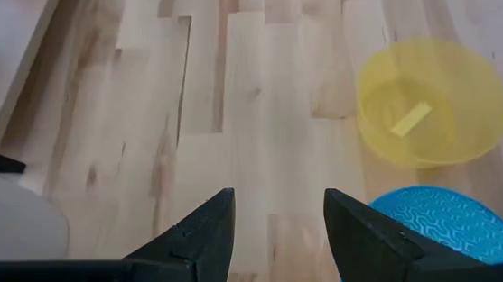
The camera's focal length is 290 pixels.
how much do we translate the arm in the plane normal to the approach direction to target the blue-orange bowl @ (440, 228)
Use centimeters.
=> 11.3 cm to the right / 5.9 cm down
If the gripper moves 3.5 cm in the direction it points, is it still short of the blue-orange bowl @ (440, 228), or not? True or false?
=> true
